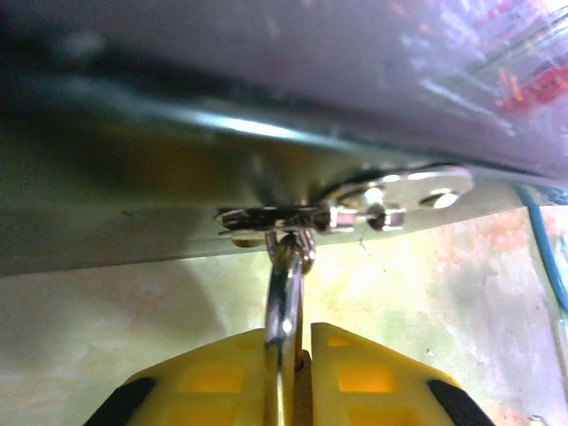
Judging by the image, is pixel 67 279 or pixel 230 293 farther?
pixel 230 293

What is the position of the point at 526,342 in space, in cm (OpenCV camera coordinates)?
(17.2, 9.2, 24.4)

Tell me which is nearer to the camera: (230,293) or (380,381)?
(380,381)

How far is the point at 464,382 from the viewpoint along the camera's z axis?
0.596ft

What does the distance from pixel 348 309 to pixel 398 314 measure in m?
0.04

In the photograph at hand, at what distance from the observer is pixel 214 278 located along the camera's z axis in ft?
0.35

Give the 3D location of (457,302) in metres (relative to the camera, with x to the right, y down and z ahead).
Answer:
(0.098, 0.051, 0.197)

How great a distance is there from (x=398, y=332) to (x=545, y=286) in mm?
224

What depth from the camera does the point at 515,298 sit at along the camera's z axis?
0.823ft

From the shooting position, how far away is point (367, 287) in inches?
5.95

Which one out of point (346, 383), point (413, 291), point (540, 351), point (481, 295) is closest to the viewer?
point (346, 383)

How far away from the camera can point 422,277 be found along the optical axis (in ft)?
0.59

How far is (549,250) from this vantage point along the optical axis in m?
0.31

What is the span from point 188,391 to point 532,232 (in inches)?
13.62

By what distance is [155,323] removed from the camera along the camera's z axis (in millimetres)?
94

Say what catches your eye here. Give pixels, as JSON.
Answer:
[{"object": "hasp", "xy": [390, 195]}]

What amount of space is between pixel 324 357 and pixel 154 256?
4.9cm

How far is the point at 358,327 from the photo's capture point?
142 mm
